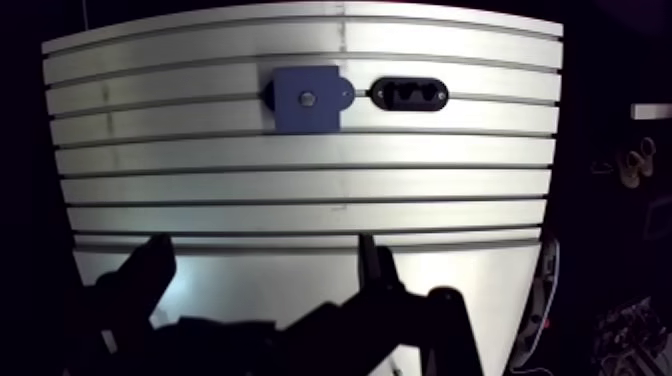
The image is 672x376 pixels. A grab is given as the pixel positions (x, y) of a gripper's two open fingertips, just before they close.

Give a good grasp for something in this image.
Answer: [[271, 97], [345, 95]]

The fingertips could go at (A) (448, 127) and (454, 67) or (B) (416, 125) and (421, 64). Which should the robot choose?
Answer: B

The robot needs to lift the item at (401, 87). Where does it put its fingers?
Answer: [[410, 74], [411, 117]]

